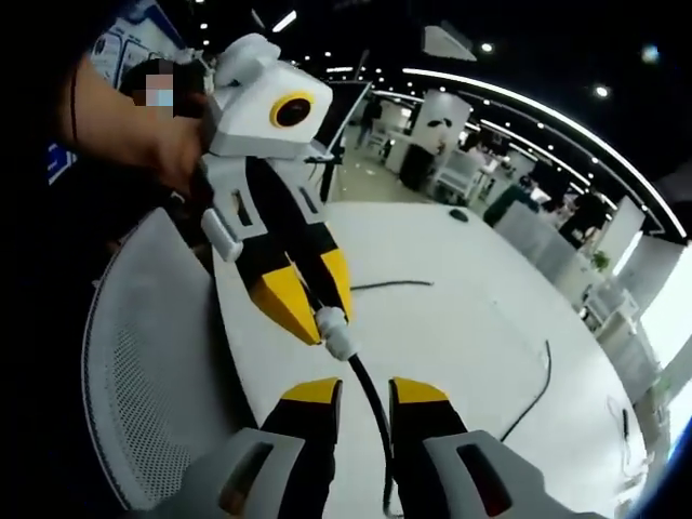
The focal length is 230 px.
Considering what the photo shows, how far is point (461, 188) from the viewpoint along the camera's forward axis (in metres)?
2.610

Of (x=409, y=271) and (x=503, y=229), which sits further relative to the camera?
(x=503, y=229)

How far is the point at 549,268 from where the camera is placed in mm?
830

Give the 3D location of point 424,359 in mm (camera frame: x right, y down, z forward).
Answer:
(114, 152, 353)

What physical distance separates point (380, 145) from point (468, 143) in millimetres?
2135

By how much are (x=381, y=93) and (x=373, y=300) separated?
20.312ft

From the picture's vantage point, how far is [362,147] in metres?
4.580

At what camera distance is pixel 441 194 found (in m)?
3.184

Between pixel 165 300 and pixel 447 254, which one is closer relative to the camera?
pixel 165 300

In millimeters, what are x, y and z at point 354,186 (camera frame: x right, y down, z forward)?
(-35, -1127, 2988)

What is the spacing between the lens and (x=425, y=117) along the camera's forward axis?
14.385 ft

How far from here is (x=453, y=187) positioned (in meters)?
2.664

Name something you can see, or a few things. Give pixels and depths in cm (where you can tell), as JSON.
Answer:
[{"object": "cable", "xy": [375, 408]}, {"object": "gland", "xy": [335, 329], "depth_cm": 12.1}]

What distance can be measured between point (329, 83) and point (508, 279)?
0.932 meters

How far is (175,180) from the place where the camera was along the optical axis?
115 mm

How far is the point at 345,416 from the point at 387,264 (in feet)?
1.150

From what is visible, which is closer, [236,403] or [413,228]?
[236,403]

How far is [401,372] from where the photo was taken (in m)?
0.326
